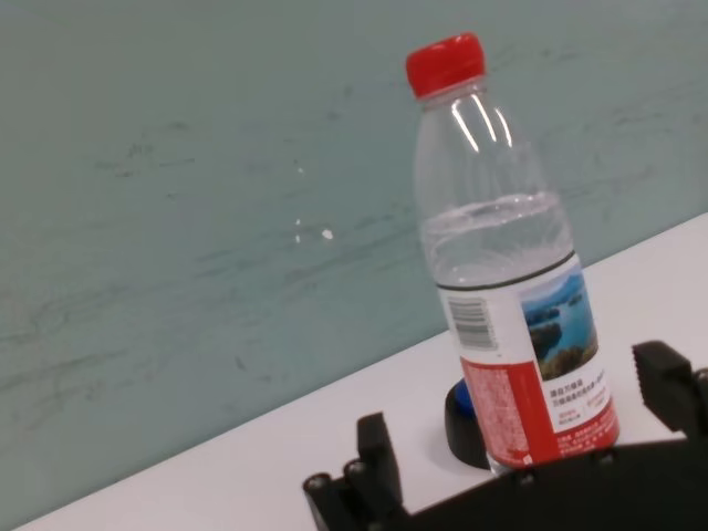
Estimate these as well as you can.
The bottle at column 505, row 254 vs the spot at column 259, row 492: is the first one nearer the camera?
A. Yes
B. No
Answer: A
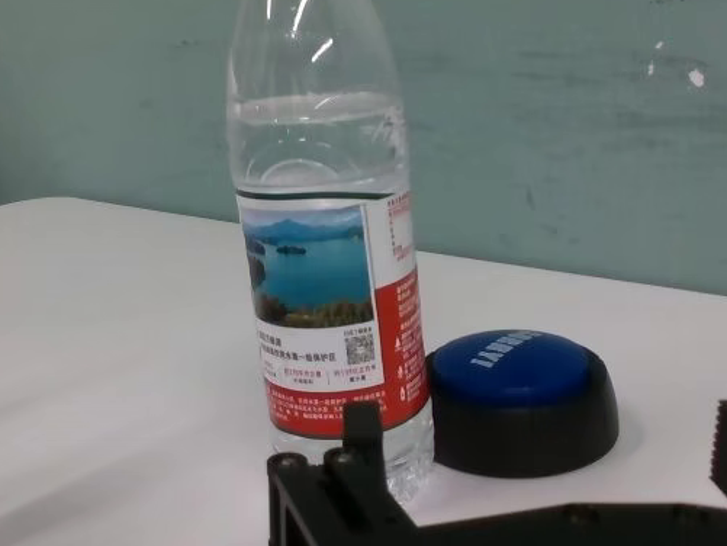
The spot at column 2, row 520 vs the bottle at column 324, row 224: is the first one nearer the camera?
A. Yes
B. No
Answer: B
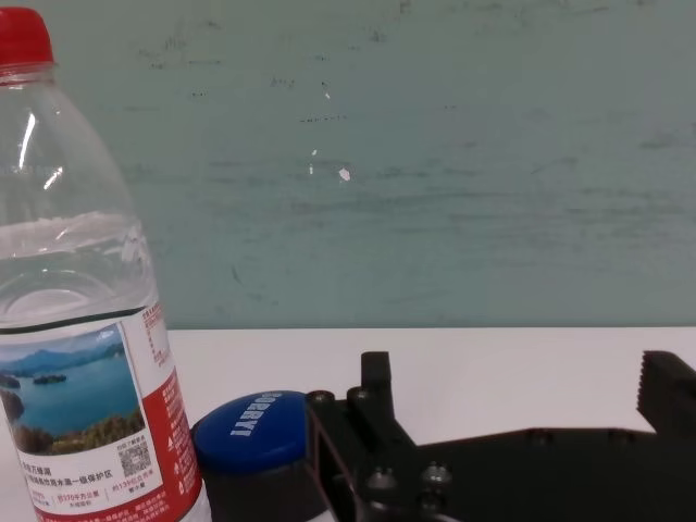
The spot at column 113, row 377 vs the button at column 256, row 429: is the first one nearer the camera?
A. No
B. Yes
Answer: B
